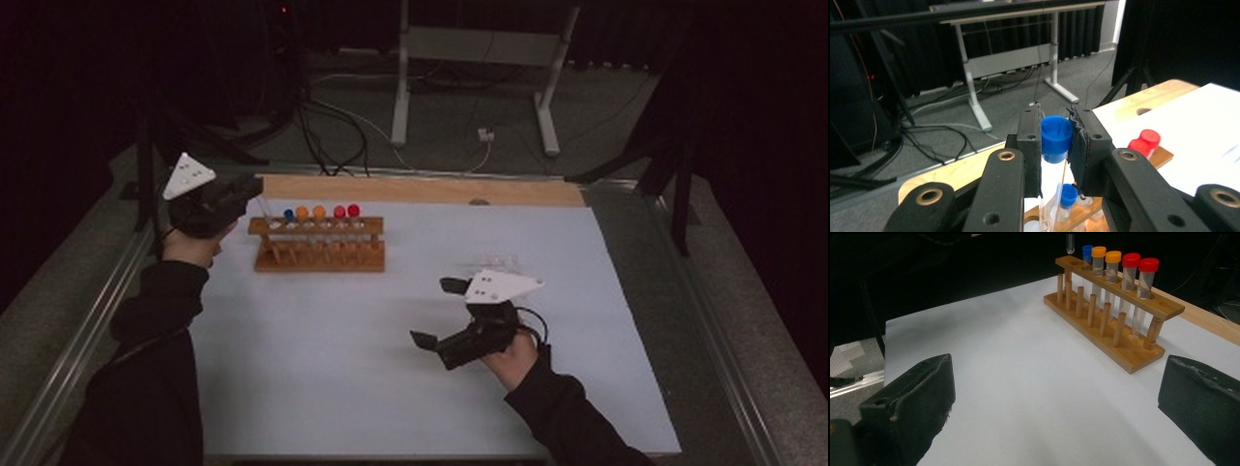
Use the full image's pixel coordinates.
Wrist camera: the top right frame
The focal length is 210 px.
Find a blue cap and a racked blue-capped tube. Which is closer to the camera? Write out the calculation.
Blue cap: pixel (1056, 133), depth ≈ 9.8 cm
Racked blue-capped tube: pixel (1066, 193), depth ≈ 17.5 cm
Depths: 9.8 < 17.5
Closer to the camera: blue cap
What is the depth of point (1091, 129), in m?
0.080
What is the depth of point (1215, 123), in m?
0.441
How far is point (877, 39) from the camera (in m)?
1.057
